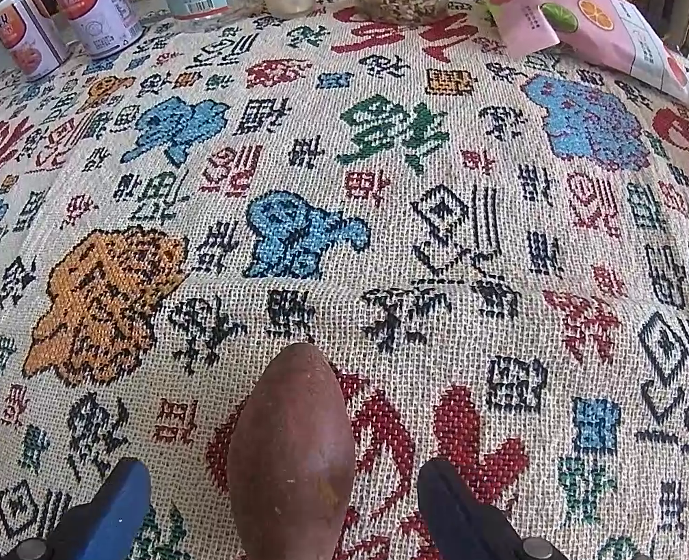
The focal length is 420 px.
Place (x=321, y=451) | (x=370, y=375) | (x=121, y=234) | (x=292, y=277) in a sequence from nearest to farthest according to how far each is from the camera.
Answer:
(x=321, y=451) < (x=370, y=375) < (x=292, y=277) < (x=121, y=234)

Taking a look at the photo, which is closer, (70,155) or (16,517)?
(16,517)

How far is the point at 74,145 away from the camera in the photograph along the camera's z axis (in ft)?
0.85

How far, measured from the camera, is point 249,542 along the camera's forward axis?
0.331ft

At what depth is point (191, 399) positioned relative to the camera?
15.3 cm

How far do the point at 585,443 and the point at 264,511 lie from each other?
4.72 inches

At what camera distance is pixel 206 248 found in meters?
0.19

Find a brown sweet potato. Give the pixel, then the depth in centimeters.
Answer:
[292, 483], 10.3 centimeters

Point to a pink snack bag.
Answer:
(590,22)

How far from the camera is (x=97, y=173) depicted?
0.24 m

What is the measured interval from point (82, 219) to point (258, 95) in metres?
0.14

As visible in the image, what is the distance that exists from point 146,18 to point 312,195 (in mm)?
400

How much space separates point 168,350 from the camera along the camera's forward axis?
16.4 cm

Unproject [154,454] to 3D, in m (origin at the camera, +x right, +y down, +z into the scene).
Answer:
(-0.073, 0.067, 0.141)

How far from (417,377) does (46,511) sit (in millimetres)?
168

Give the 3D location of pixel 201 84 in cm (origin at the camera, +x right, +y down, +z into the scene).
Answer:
(-9.8, -14.9, 27.6)

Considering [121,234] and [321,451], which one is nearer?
[321,451]

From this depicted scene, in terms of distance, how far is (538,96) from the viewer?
241mm

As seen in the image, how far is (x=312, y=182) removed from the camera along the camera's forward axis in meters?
0.21
